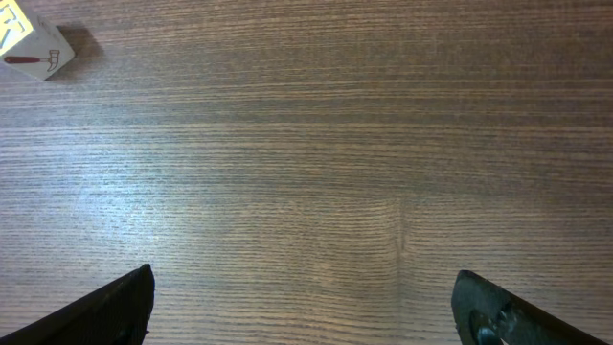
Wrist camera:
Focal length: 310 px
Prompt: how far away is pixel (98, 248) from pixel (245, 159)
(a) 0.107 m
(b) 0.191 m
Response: (a) 0.107 m

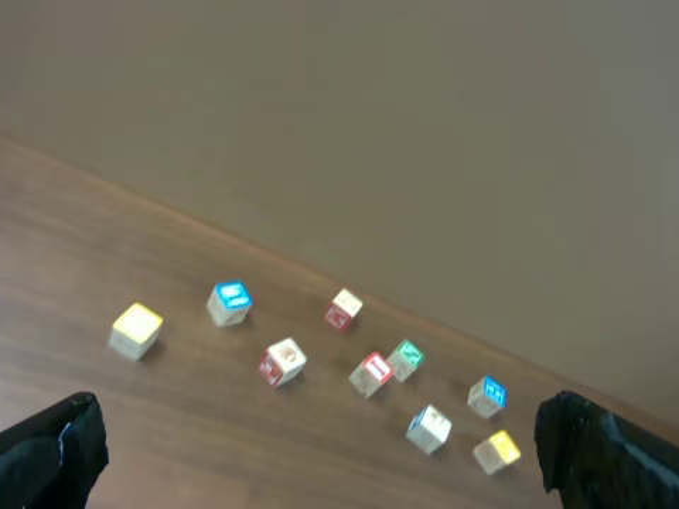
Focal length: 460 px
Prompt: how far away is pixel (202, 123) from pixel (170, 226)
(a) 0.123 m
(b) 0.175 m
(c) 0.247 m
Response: (a) 0.123 m

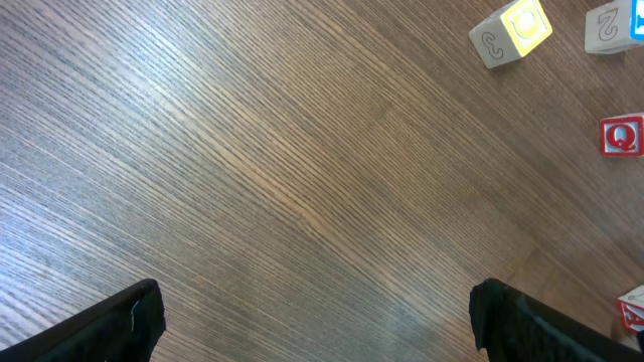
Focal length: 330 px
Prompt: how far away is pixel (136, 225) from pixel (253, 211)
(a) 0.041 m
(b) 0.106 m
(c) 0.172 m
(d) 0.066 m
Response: (d) 0.066 m

